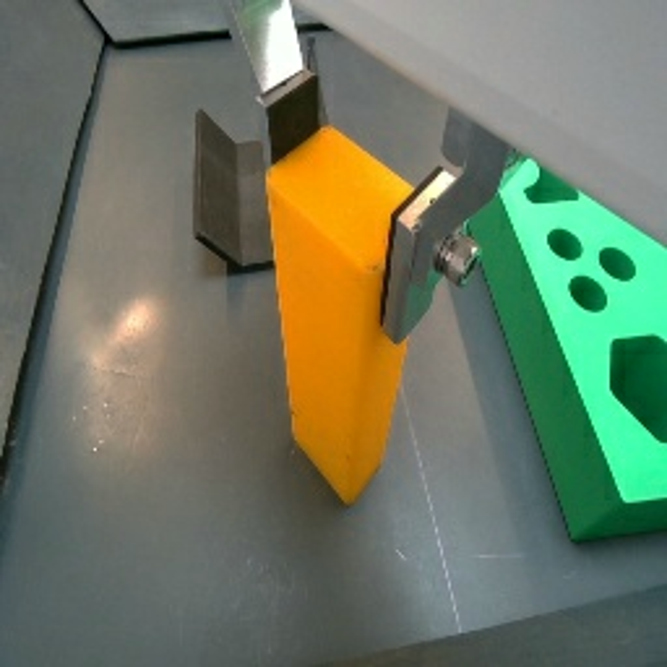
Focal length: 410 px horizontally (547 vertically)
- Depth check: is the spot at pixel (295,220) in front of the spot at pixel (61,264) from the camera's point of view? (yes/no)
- Yes.
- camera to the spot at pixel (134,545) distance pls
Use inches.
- 8.9 in from the camera.
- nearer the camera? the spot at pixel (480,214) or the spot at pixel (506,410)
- Should be the spot at pixel (506,410).
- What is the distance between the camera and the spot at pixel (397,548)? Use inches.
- It's 8.9 in away.
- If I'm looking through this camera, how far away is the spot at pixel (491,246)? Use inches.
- About 11.9 in from the camera.
